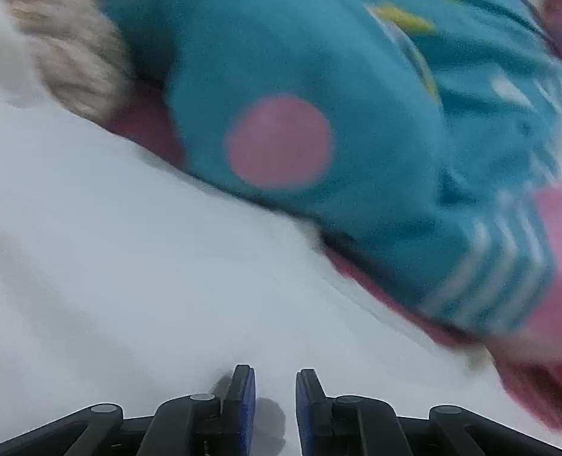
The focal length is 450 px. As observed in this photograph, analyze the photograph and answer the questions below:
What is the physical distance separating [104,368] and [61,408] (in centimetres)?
2.1

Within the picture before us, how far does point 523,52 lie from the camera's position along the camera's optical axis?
18.55 inches

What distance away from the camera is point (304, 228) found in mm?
283

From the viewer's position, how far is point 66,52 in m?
0.218

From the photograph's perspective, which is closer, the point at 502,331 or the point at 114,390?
the point at 114,390

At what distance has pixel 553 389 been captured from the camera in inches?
15.91

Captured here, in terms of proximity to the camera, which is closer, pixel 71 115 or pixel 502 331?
pixel 71 115

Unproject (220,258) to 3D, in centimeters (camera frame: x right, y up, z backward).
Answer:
(-2.9, -1.5, -21.3)

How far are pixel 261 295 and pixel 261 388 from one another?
0.199ft

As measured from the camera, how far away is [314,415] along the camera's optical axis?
100 millimetres

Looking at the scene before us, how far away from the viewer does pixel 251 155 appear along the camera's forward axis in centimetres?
25.2

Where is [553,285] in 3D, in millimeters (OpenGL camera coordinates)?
(208, -38, -292)

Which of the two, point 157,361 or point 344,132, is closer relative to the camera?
point 157,361

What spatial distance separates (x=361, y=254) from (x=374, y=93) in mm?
114

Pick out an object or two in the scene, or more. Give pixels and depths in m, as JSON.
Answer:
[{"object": "teal garment", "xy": [300, 59], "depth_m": 0.232}]

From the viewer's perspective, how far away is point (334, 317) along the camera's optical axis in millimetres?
242

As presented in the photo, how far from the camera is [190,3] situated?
22.0 centimetres

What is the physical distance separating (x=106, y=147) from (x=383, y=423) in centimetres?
19.9
